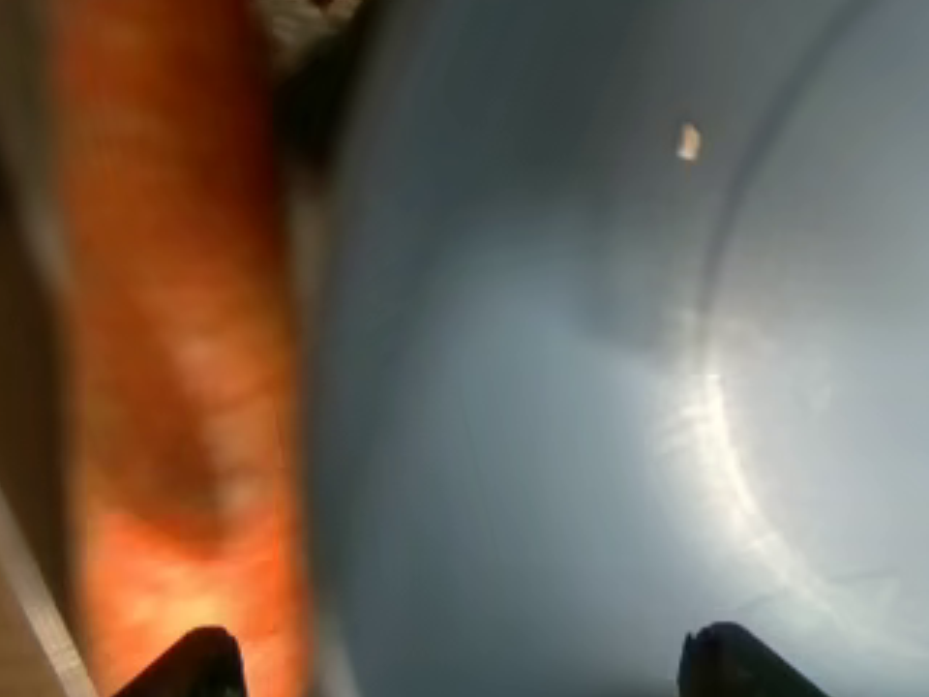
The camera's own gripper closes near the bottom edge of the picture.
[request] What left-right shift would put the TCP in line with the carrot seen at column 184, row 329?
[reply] Left: 2.7 cm.
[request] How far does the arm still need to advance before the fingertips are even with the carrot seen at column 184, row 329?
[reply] Approx. 1.4 cm.
